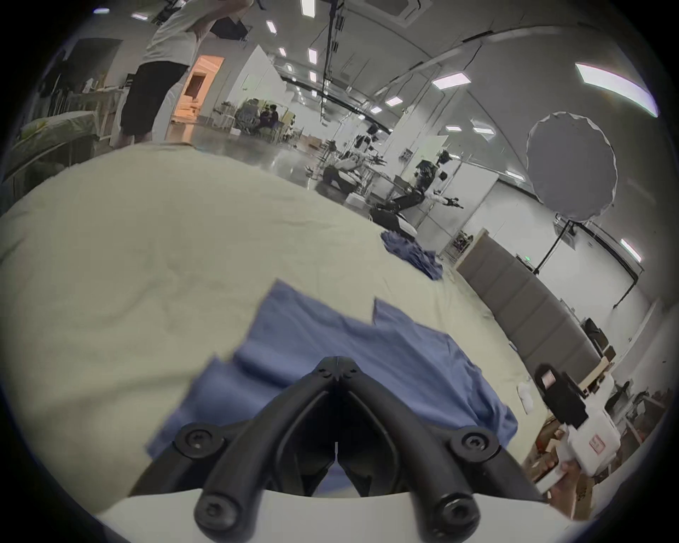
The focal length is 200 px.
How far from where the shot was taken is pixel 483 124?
471.9cm

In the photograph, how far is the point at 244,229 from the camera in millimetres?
382

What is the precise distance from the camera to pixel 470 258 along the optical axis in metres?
1.21

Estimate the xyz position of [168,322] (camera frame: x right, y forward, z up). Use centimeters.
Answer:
(-19.0, 16.5, -5.6)

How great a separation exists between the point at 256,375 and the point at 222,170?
0.71 meters

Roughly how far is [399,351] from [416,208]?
3.98m

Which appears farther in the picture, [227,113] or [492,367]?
[227,113]

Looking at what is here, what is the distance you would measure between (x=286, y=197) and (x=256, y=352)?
0.59 metres

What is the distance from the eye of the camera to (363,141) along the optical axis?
3.27 meters

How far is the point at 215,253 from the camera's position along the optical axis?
286 mm

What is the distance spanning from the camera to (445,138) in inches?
110.92

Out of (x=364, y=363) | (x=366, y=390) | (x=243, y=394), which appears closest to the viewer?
(x=366, y=390)

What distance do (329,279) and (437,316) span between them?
13.79 inches

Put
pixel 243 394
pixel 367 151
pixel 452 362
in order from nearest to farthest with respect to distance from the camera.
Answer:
pixel 243 394 → pixel 452 362 → pixel 367 151

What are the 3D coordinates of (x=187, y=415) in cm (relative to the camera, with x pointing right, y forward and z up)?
(-13.3, 11.2, -12.5)

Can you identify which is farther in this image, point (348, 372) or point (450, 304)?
point (450, 304)

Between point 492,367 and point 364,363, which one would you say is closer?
point 364,363

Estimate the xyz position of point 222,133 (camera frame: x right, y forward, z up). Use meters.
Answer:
(-3.000, 3.780, 3.586)

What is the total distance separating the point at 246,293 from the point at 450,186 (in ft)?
12.22

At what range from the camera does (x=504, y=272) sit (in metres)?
0.94

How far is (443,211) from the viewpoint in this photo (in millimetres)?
2975

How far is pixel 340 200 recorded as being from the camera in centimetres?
321.4

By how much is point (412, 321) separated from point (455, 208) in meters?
3.04
